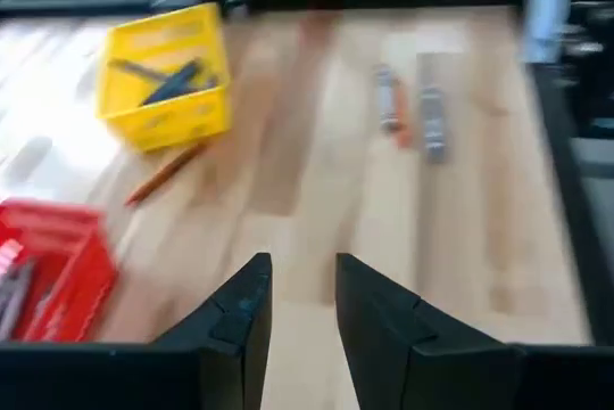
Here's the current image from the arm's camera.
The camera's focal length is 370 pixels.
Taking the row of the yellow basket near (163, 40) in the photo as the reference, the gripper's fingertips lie below it.
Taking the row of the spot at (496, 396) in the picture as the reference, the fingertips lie above it.
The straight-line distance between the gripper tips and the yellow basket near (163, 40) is 38 centimeters.
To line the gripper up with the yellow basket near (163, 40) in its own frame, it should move 13 centimeters left and 9 centimeters up.
